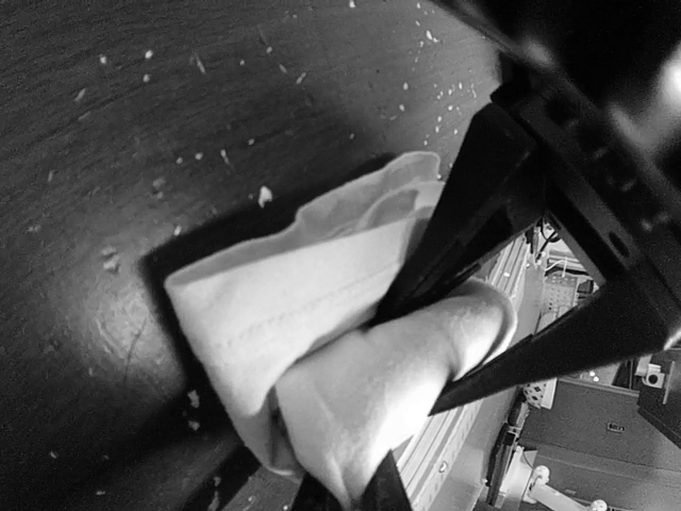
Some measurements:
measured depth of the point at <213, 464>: 8.0 centimeters.
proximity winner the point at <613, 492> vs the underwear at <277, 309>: The underwear at <277, 309>.
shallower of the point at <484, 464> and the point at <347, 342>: The point at <347, 342>.
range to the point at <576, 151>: 6.8 centimeters.
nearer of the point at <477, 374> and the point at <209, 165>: The point at <209, 165>.
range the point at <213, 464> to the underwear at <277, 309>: 4.7 centimeters.
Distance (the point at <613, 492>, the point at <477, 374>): 280.8 centimeters.
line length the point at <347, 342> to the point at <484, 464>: 54.9 centimeters.
